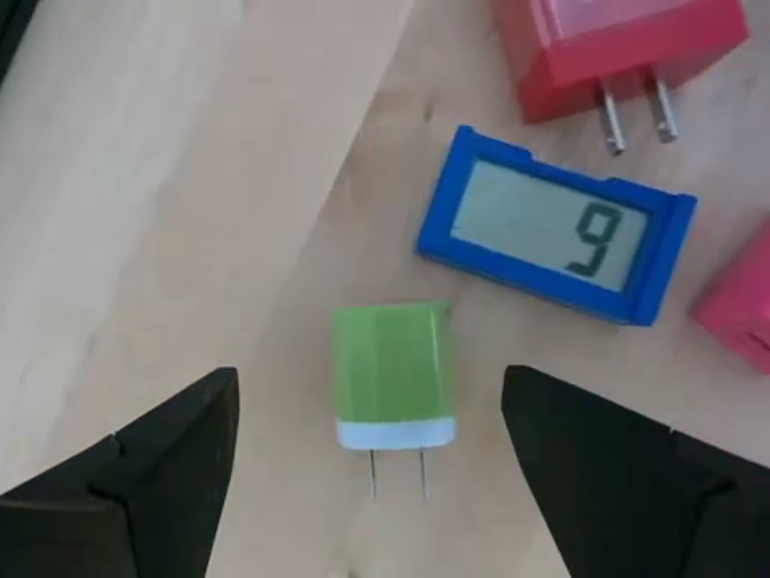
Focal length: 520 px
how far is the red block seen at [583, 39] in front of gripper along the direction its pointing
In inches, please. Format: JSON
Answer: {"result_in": 1.4}
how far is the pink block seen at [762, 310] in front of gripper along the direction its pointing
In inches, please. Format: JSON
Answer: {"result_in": 0.4}
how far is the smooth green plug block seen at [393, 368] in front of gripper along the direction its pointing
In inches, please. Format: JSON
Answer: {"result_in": 0.7}
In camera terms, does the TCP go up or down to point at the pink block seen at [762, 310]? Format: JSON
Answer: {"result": "up"}
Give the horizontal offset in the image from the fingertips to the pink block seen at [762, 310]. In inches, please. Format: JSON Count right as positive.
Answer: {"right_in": 3.5}
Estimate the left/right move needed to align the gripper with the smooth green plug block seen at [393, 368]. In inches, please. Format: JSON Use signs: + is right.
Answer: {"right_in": 0.3}
